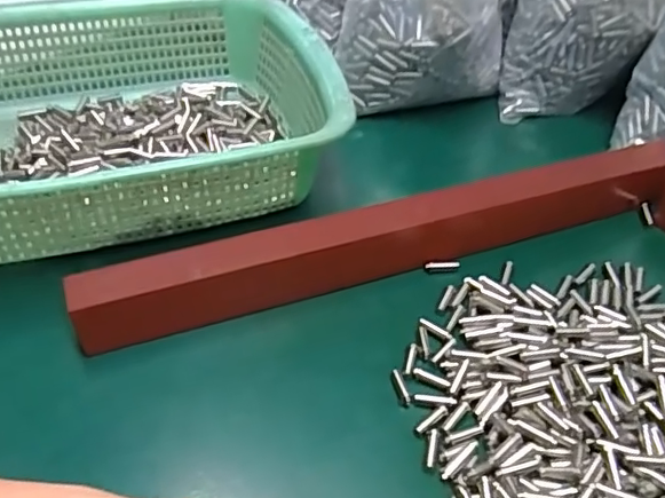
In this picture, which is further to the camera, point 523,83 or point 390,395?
point 523,83

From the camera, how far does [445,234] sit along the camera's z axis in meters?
0.400

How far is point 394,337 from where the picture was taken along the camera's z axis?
0.361 meters

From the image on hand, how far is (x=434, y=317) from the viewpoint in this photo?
0.376 metres

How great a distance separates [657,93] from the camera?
0.465 meters

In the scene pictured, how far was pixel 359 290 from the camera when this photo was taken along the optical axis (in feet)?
1.305

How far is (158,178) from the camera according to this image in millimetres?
368

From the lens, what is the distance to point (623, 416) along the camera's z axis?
0.315m

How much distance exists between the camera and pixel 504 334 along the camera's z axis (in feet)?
1.168

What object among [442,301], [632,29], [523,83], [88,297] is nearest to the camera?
[88,297]

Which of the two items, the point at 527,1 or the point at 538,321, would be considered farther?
the point at 527,1

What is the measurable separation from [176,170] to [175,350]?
100mm

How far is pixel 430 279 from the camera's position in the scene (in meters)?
0.401

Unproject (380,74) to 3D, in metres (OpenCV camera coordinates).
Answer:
(0.038, -0.136, 0.520)

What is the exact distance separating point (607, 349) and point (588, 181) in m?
0.121

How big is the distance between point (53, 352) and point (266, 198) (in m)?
0.157

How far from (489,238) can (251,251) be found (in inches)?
6.25

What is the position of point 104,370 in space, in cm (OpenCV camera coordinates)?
(-12.2, 6.5, 34.7)

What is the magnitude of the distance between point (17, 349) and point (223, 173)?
150 millimetres

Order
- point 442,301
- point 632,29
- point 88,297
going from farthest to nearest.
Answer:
point 632,29
point 442,301
point 88,297

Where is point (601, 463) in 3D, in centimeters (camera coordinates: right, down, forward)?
(12.7, 10.1, 29.8)

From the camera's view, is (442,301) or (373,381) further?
(442,301)
